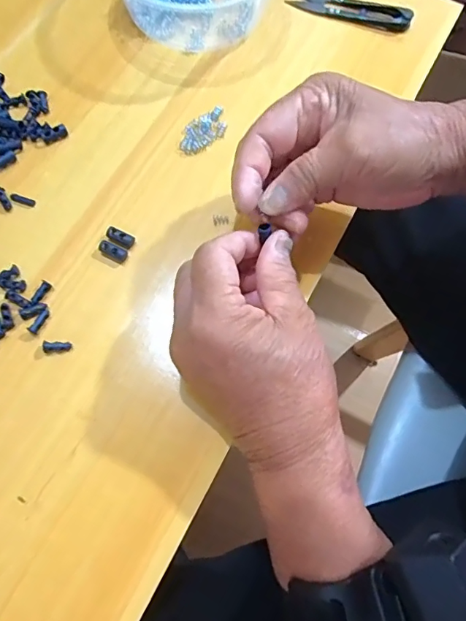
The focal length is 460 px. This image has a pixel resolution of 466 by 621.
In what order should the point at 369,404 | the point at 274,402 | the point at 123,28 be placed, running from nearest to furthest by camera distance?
the point at 274,402, the point at 123,28, the point at 369,404

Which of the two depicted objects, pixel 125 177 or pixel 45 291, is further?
pixel 125 177

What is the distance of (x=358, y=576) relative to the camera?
21.1 centimetres

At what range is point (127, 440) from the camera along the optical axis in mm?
273

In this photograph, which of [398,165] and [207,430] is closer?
[398,165]

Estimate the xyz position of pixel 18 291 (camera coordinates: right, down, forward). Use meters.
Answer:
(-0.138, -0.012, 0.297)

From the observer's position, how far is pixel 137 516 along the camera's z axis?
260 mm

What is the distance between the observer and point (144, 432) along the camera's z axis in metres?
0.277

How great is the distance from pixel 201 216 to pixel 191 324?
0.398ft

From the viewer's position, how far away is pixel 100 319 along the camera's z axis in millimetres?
297

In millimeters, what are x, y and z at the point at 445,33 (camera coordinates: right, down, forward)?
(191, -250, 416)

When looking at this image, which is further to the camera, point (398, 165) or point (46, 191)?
point (46, 191)

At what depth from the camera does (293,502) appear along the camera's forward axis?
0.220 metres

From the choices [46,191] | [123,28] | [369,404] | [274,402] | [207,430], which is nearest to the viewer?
[274,402]

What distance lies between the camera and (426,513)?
1.153ft

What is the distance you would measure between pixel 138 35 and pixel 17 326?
0.252 metres

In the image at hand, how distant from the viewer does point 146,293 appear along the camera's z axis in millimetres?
306

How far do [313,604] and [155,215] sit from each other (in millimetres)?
247

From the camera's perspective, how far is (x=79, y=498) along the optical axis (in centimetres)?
26.1

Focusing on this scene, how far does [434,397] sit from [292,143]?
0.272m

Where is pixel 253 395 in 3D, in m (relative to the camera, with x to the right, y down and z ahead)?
(0.010, 0.041, 0.225)

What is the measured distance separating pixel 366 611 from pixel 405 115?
239 millimetres

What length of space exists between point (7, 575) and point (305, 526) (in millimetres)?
163
